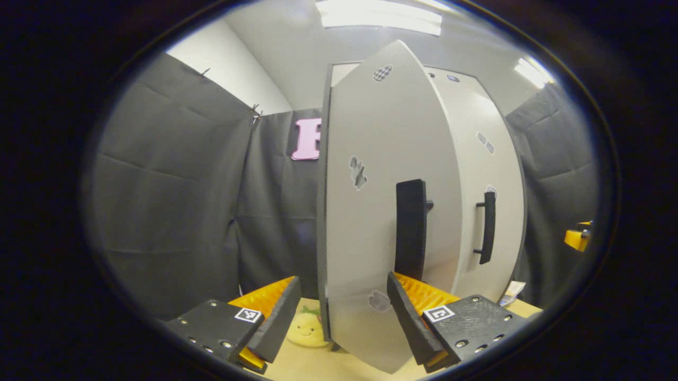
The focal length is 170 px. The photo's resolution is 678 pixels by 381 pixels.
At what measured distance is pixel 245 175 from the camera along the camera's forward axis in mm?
790

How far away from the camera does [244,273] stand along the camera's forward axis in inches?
29.34

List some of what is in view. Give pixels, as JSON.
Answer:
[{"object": "grey shoe cabinet", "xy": [476, 159]}, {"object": "black handle", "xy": [410, 230]}, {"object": "yellow plush toy", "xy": [307, 328]}]
